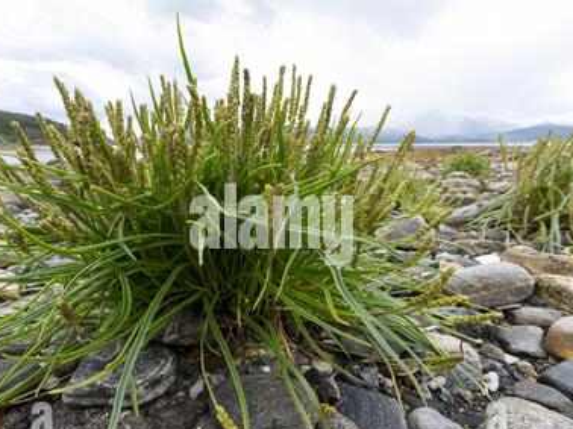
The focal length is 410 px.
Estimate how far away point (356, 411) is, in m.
0.420
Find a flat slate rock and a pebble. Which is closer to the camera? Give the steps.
Flat slate rock: at (144, 376), depth ≈ 41.0 cm
Pebble: at (493, 284), depth ≈ 64.7 cm
Compare the depths: 41.0 < 64.7
Answer: flat slate rock
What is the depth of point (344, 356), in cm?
48.5
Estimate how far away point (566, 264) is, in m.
0.762
